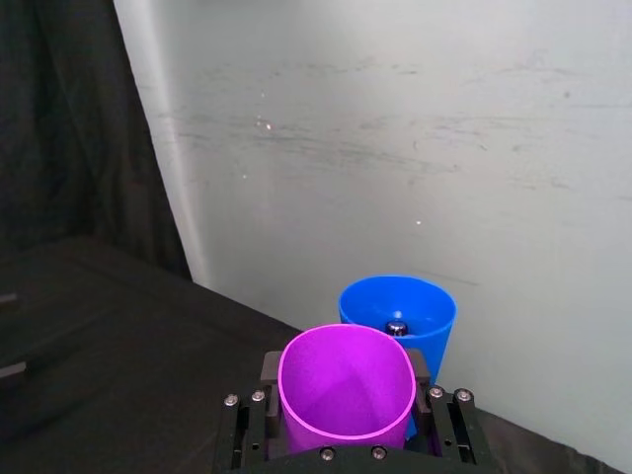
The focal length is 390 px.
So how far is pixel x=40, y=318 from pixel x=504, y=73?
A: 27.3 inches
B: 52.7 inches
A
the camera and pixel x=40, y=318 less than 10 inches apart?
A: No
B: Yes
A
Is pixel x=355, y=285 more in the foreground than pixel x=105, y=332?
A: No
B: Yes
B
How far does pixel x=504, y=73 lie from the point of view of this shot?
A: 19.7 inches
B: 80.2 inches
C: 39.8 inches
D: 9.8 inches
A
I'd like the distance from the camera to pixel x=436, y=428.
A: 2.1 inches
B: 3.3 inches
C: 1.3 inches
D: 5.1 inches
D
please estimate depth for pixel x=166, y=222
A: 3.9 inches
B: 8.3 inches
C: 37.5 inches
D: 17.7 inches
C
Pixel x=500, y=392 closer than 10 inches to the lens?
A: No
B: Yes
A
